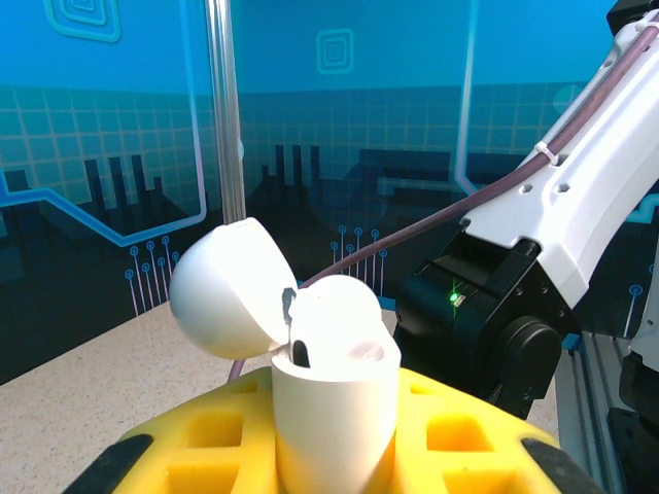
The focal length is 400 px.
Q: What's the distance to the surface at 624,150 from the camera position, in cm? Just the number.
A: 20.6
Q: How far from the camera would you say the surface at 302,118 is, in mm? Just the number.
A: 818
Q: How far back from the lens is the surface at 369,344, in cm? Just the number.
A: 6.5
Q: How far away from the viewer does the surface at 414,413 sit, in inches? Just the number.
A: 2.6
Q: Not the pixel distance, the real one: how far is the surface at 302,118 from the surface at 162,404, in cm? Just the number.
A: 57.8
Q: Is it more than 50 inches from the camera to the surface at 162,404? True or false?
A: False
